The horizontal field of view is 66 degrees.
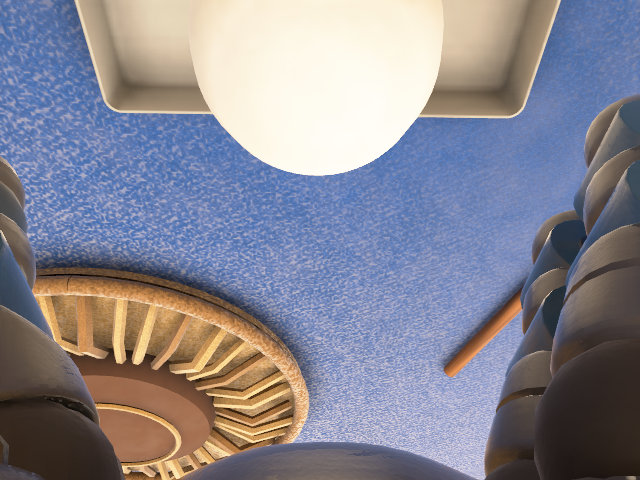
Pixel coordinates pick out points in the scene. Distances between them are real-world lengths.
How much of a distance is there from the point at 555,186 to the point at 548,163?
0.034m

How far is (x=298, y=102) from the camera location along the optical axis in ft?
0.589

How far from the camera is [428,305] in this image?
648 mm

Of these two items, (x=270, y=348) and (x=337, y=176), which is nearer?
(x=337, y=176)

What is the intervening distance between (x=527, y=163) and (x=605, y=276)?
0.477 meters

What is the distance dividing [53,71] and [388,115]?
1.177ft

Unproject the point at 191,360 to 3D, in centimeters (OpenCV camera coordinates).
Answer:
(-16.4, 15.4, 62.6)

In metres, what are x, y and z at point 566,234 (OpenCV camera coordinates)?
(0.057, -0.001, 0.113)

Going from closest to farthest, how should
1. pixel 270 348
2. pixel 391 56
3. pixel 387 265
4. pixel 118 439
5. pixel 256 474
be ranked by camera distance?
pixel 256 474 < pixel 391 56 < pixel 387 265 < pixel 270 348 < pixel 118 439

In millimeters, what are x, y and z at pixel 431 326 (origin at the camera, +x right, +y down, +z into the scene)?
(154, 120, 679)

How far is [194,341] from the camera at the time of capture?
2.120 feet

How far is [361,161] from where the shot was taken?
0.207 m

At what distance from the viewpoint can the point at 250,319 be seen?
24.94 inches

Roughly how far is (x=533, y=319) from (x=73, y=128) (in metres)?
0.468

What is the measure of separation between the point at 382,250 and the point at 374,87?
408mm

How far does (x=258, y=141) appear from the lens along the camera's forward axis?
19.8cm

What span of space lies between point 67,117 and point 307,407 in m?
0.513

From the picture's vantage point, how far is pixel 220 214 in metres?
0.534

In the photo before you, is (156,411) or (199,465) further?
(199,465)

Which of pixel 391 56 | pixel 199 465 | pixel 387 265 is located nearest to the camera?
pixel 391 56

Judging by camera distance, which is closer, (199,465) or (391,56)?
(391,56)

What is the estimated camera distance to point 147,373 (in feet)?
2.112

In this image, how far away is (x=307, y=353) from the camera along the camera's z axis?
71.5 cm
